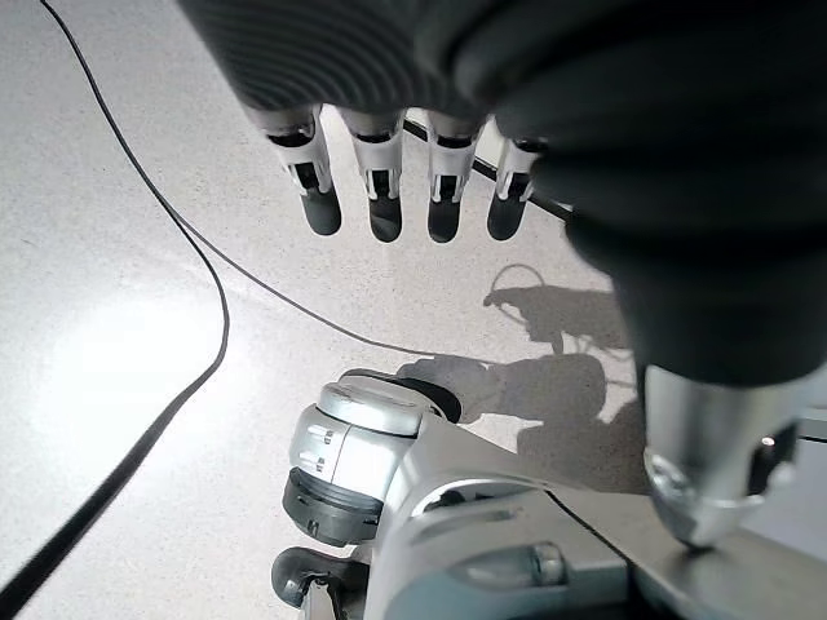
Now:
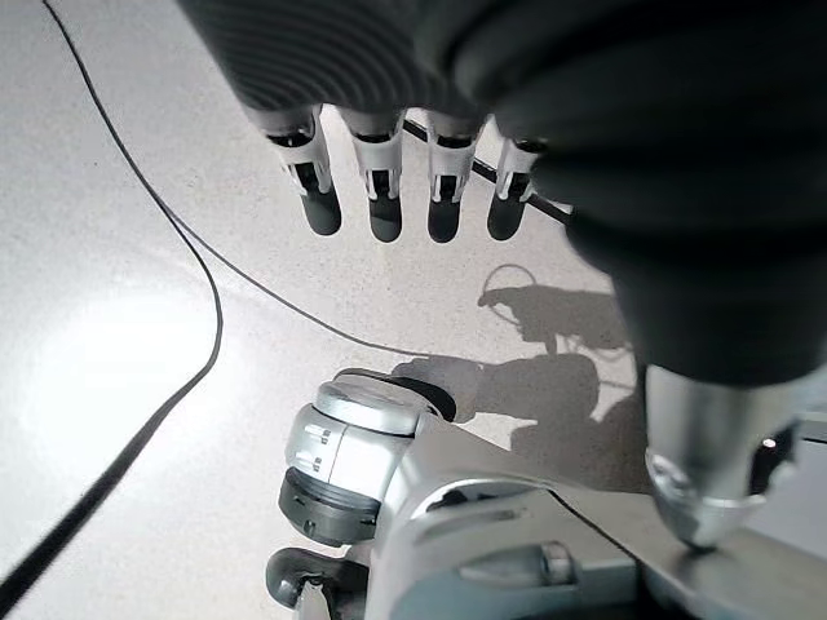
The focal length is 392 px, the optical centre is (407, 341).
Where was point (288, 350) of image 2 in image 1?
[293, 351]
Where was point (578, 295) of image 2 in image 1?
[585, 294]
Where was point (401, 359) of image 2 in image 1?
[406, 360]
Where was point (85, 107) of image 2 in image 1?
[94, 114]
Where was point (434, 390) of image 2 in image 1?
[439, 391]
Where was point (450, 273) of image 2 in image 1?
[454, 273]
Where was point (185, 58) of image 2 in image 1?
[190, 64]
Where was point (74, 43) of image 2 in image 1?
[81, 52]
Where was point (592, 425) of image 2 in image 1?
[599, 426]
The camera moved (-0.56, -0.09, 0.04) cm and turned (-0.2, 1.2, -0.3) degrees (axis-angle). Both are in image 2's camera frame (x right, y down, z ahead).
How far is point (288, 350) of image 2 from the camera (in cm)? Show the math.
Same point in image 1: (293, 351)
Lens distortion: small
Without the rotation = (293, 351) rotated by (0.2, -1.2, 0.3) degrees = (284, 349)
Disparity in x = 284 - 288 = -4 px, too small to triangulate
Depth by eye ≈ 55.5 cm
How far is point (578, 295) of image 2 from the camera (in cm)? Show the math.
Same point in image 1: (585, 294)
Lens distortion: small
Without the rotation = (585, 294) rotated by (0.2, -1.2, 0.3) degrees = (576, 294)
Disparity in x = 576 - 578 = -2 px, too small to triangulate
Depth by eye ≈ 68.9 cm
